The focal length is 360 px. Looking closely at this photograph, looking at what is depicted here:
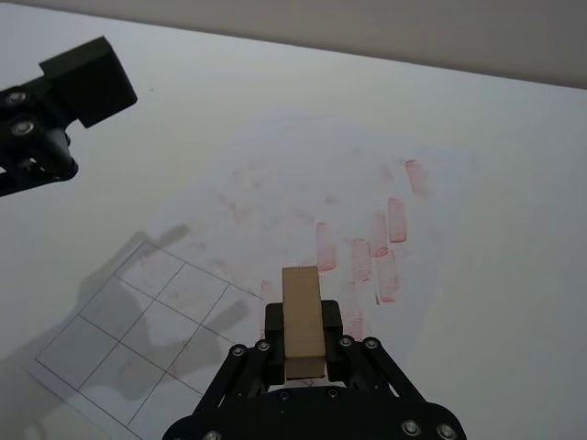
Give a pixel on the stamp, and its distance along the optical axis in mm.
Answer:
[303,321], 160 mm

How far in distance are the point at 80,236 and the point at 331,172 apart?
0.701ft

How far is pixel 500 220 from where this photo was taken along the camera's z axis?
10.08 inches

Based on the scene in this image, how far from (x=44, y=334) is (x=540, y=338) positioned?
0.324m

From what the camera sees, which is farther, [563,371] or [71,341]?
[71,341]

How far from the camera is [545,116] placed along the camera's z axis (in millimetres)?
310

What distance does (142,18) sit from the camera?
0.498 metres

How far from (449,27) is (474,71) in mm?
51

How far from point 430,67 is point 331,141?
151mm

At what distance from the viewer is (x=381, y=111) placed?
33.8cm

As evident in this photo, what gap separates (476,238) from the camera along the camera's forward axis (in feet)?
0.822

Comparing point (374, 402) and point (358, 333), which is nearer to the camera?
point (374, 402)

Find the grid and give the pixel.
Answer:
(138, 321)

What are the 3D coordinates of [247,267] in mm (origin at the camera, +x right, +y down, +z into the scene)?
(-33, 34, 261)

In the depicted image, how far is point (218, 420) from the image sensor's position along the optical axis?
0.102m

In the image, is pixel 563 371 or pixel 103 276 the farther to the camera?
pixel 103 276

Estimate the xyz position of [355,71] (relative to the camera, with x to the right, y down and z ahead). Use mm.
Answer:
(66, -159, 383)

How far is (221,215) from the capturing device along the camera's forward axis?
28.9cm

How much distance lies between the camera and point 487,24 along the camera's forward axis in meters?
0.329
